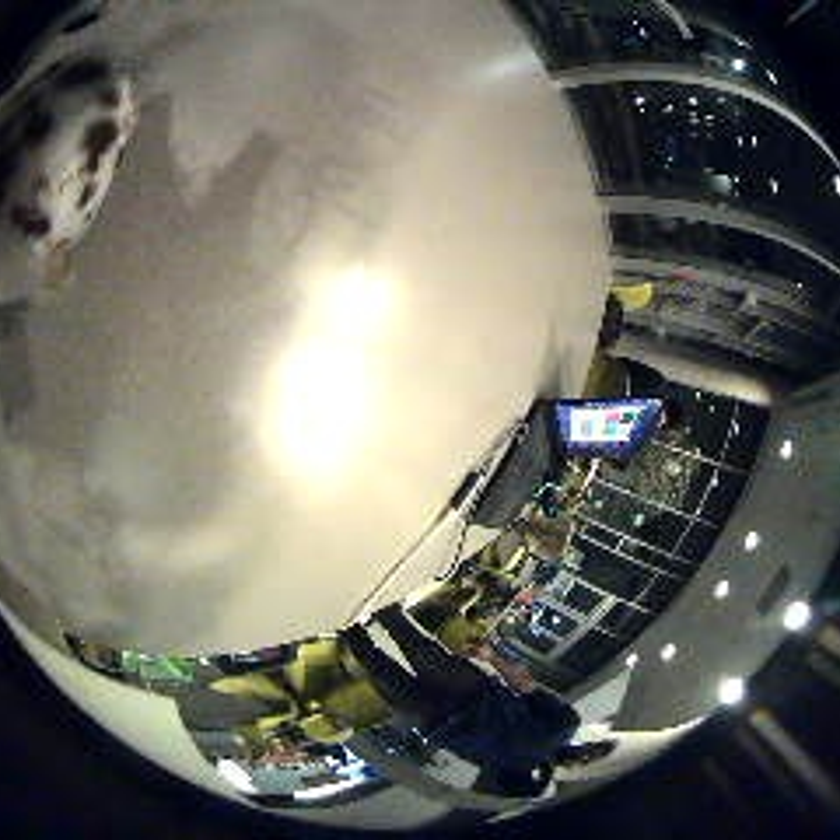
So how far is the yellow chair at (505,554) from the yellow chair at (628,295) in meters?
2.954

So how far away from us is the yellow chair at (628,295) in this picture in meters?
1.633

